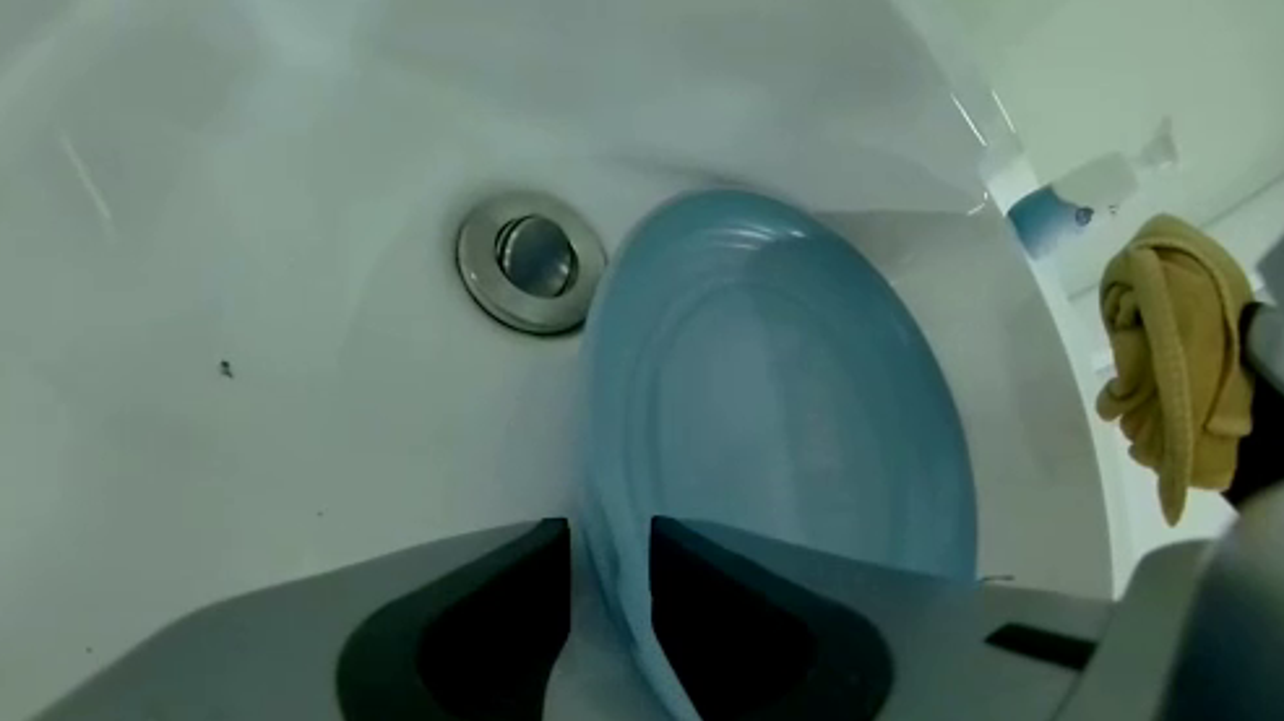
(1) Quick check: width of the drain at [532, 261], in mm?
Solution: 54 mm
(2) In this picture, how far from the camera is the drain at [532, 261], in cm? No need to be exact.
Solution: 15 cm
